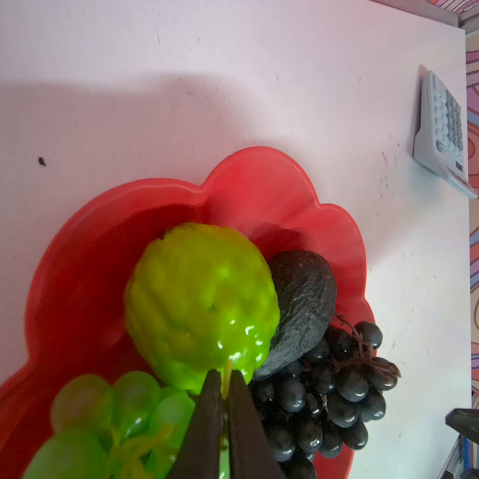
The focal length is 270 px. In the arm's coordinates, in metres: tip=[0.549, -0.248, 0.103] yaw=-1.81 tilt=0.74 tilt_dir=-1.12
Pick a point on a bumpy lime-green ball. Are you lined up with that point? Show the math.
Bumpy lime-green ball: pixel (202, 315)
Spot straight below the gripper: (202, 370)
Error right in the image ≈ -0.002 m
Error up in the image ≈ 0.022 m
Image right, in the arm's axes = (cos(yaw), sin(yaw)) = (cos(-1.81), sin(-1.81)) = (-0.237, -0.972)
Image up, in the arm's axes = (-sin(yaw), cos(yaw)) = (0.972, -0.237)
Move = error right · image right + error up · image up = -0.002 · (-0.237, -0.972) + 0.022 · (0.972, -0.237) = (0.022, -0.003) m
Target = tip + move = (0.549, -0.248) + (0.022, -0.003) = (0.571, -0.251) m
Distance to move = √(0.022² + (-0.003)²) = 0.022 m
Lined up (within 0.02 m)? 0.022 ≥ 0.02, so no
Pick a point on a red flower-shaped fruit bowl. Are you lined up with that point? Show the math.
Red flower-shaped fruit bowl: pixel (255, 195)
Spot straight below the gripper: (202, 370)
Error right in the image ≈ 0.054 m
Error up in the image ≈ 0.072 m
Image right, in the arm's axes = (cos(yaw), sin(yaw)) = (cos(-1.81), sin(-1.81)) = (-0.237, -0.972)
Image up, in the arm's axes = (-sin(yaw), cos(yaw)) = (0.972, -0.237)
Move = error right · image right + error up · image up = 0.054 · (-0.237, -0.972) + 0.072 · (0.972, -0.237) = (0.057, -0.070) m
Target = tip + move = (0.549, -0.248) + (0.057, -0.070) = (0.606, -0.318) m
Distance to move = √(0.057² + (-0.070)²) = 0.090 m
Lined up (within 0.02 m)? 0.090 ≥ 0.02, so no
